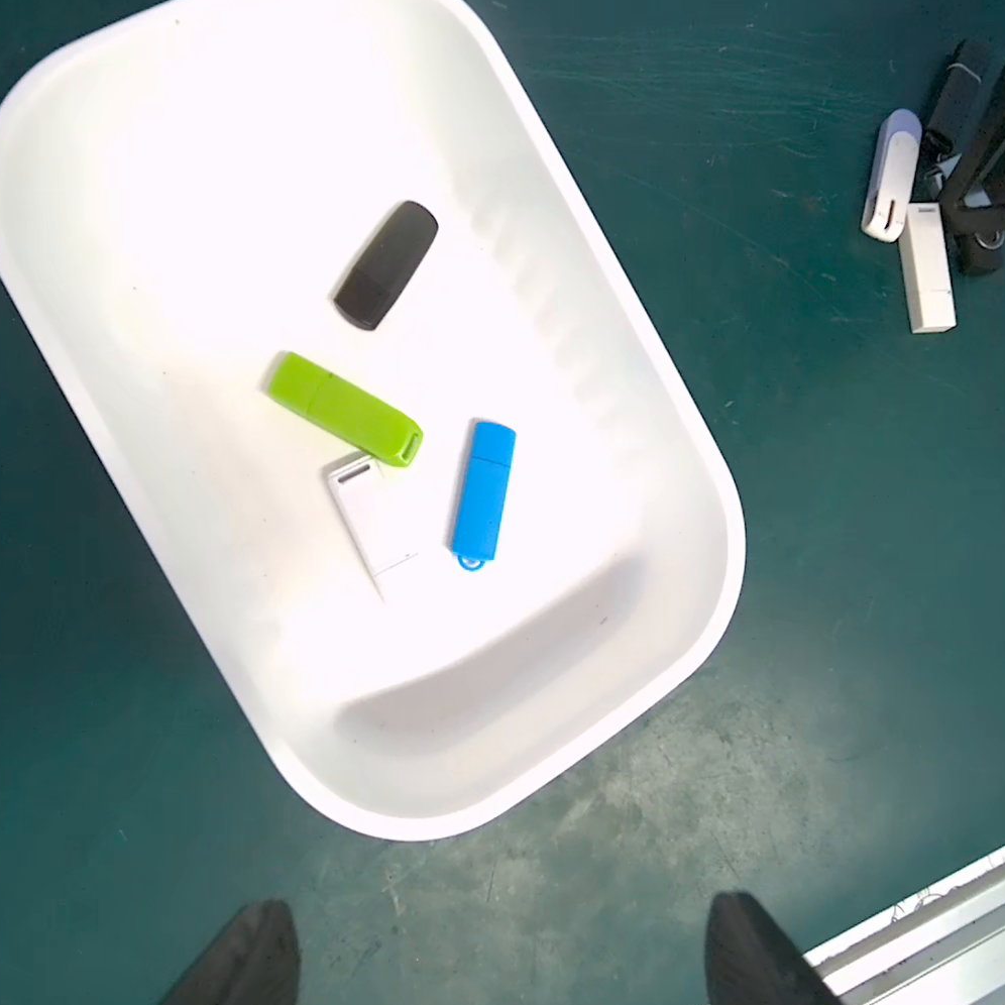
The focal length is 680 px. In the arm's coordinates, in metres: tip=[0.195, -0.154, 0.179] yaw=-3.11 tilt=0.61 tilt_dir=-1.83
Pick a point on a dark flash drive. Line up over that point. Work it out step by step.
Dark flash drive: at (386, 262)
Where the gripper would land: (426, 693)
Offset right in the image ~ -0.017 m
Offset up in the image ~ 0.151 m
Image right, in the arm's axes = (cos(yaw), sin(yaw)) = (cos(-3.11), sin(-3.11)) = (-1.000, -0.032)
Image up, in the arm's axes = (-sin(yaw), cos(yaw)) = (0.032, -1.000)
Move = offset right * image right + offset up * image up = -0.017 * (-1.000, -0.032) + 0.151 * (0.032, -1.000) = (0.022, -0.150) m
Goal = tip + move = (0.195, -0.154) + (0.022, -0.150) = (0.217, -0.304) m
Length of the move = sqrt(0.022**2 + (-0.150)**2) = 0.152 m
Lined up before the move (within 0.02 m)? 0.152 >= 0.02, so no
